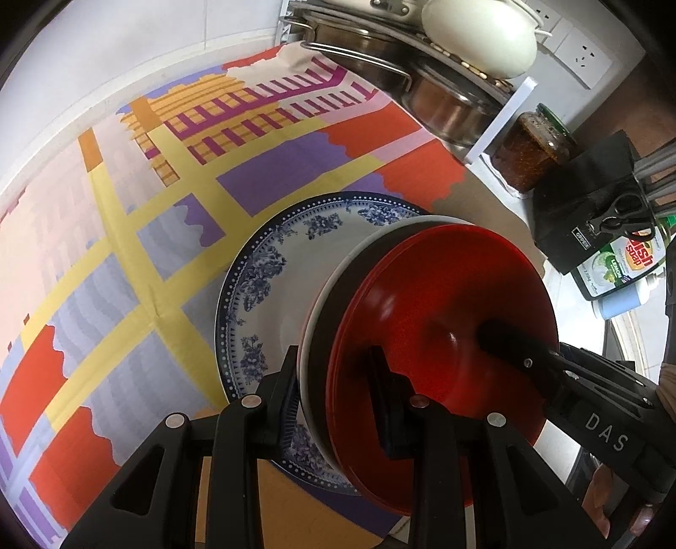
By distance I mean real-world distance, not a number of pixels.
[INFO] distance the point at column 427, row 150 to the point at column 344, row 213: 7.6 in
[INFO] the point at column 388, row 493 camera distance: 2.9 in
[INFO] sensor-to-point at column 345, row 168 distance: 9.4 in
[INFO] 3D distance between the point at column 345, row 168 and the point at column 248, row 336: 7.2 in
[INFO] the point at column 344, row 213 distance to camera: 7.4 in
[INFO] the point at column 206, row 175 z-depth: 7.9 in
[INFO] the point at column 248, row 336 depth from viewpoint: 5.7 in
